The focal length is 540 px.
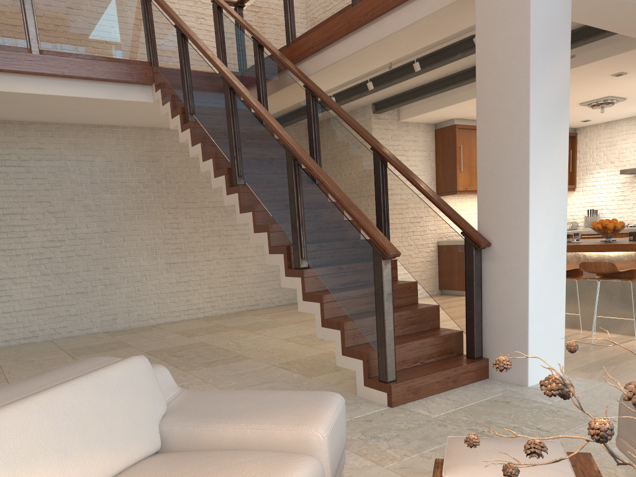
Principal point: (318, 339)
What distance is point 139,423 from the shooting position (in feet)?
6.87

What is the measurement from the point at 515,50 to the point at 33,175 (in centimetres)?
616

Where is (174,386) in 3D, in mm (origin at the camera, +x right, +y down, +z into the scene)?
(-665, 219, 2513)

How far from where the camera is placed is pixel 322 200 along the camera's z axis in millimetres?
4034

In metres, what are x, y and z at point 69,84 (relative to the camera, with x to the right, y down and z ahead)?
(-2.74, -2.81, 5.97)

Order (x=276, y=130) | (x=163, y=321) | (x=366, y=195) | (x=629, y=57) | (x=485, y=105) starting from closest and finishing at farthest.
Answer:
1. (x=485, y=105)
2. (x=276, y=130)
3. (x=366, y=195)
4. (x=629, y=57)
5. (x=163, y=321)

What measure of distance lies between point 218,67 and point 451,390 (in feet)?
11.7

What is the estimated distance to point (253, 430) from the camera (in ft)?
6.87

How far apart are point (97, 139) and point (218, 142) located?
3105 millimetres

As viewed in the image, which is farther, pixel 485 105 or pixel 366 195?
pixel 366 195

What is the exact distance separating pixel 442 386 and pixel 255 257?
18.8 feet

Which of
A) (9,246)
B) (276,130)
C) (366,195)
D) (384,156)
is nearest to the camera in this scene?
(276,130)

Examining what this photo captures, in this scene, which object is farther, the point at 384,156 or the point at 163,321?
the point at 163,321

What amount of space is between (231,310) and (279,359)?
12.4ft

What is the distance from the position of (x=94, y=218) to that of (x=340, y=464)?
21.5 feet

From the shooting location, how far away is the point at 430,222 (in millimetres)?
4381

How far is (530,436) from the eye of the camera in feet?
9.97

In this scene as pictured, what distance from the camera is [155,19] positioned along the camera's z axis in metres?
6.13

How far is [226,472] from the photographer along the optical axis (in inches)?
71.1

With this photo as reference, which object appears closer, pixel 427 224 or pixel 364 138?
pixel 427 224

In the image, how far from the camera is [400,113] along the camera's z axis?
8.39 m

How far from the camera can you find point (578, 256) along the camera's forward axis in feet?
18.5

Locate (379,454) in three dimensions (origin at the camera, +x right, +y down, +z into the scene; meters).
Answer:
(0.33, 0.62, 2.93)
